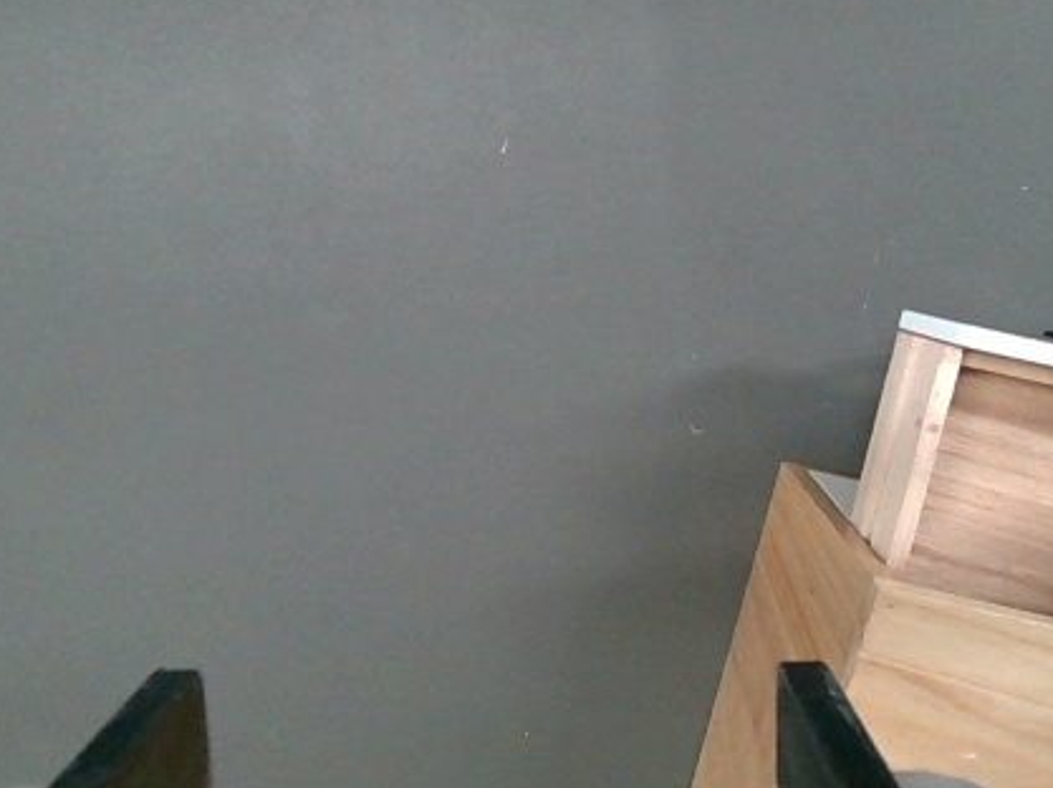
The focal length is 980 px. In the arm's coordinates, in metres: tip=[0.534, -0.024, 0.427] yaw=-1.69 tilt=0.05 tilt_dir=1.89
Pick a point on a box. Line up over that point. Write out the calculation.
Box: pixel (1006, 753)
Where the gripper would land: (577, 382)
Error right in the picture ≈ 0.179 m
Error up in the picture ≈ -0.128 m
Picture right, in the arm's axes = (cos(yaw), sin(yaw)) = (cos(-1.69), sin(-1.69)) = (-0.119, -0.993)
Picture up, in the arm's axes = (-sin(yaw), cos(yaw)) = (0.993, -0.119)
Move = error right · picture right + error up · picture up = 0.179 · (-0.119, -0.993) + (-0.128) · (0.993, -0.119) = (-0.148, -0.163) m
Goal = tip + move = (0.534, -0.024) + (-0.148, -0.163) = (0.386, -0.187) m
Distance to move = √((-0.148)² + (-0.163)²) = 0.220 m
Lined up to begin with (within 0.02 m)? 0.220 ≥ 0.02, so no
